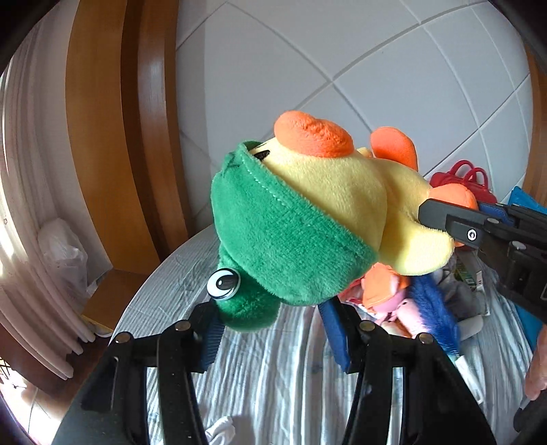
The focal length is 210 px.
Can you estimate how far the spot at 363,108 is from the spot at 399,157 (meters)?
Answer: 0.499 m
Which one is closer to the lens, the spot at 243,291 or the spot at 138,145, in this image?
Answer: the spot at 243,291
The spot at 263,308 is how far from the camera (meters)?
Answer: 0.086 m
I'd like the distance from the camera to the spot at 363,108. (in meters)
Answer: 0.477 m
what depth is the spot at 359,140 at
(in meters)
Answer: 0.531 m
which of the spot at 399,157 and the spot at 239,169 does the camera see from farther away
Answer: the spot at 399,157
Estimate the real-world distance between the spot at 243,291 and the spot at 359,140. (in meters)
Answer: 0.594 m
